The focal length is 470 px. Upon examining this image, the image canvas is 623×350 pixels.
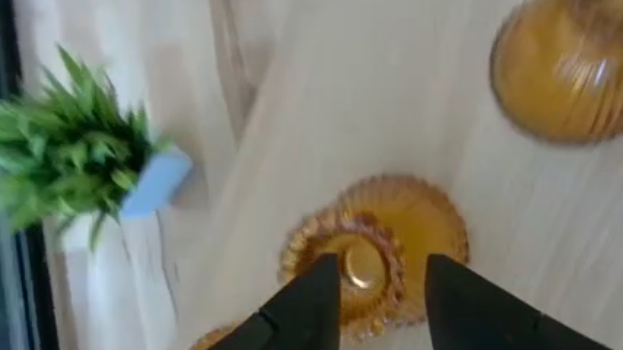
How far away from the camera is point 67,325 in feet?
1.493

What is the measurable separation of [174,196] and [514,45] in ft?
1.056

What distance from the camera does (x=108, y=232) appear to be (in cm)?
44.7

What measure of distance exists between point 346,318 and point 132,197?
0.252 m

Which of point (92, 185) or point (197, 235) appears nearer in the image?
point (92, 185)

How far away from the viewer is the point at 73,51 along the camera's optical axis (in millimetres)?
470

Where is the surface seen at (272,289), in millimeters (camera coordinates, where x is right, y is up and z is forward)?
(-20, -58, 240)

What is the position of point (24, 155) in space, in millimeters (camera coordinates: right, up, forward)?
(-182, 12, 311)

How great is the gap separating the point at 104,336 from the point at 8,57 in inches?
11.32

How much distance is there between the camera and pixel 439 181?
0.216 m

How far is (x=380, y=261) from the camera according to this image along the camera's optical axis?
134 mm

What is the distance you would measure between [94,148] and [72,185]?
0.028m

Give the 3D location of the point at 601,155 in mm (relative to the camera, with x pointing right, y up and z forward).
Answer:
(126, 9, 197)

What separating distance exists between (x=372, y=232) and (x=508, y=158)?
10.5 centimetres

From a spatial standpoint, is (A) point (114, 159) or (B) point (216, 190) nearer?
(A) point (114, 159)

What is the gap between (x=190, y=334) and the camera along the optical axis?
25.4cm

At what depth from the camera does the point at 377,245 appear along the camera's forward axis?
0.439 feet

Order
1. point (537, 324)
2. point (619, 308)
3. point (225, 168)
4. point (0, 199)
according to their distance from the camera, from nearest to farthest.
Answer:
point (537, 324) < point (619, 308) < point (0, 199) < point (225, 168)

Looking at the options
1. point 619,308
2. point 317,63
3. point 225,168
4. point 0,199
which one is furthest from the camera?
point 225,168

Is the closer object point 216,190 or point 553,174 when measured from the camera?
point 553,174

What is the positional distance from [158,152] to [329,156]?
0.551 feet

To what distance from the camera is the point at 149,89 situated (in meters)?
0.442

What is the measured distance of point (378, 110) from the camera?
0.740 feet
